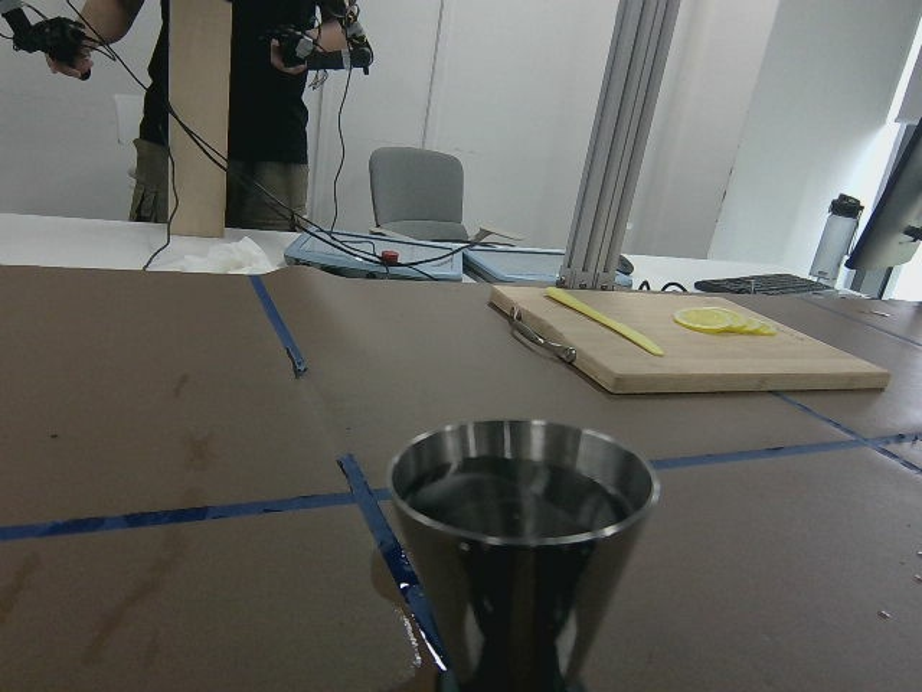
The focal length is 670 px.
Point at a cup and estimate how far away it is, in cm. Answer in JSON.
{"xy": [520, 512], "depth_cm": 20.1}
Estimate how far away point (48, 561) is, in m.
0.267
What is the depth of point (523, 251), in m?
1.382
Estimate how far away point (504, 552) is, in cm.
16.3
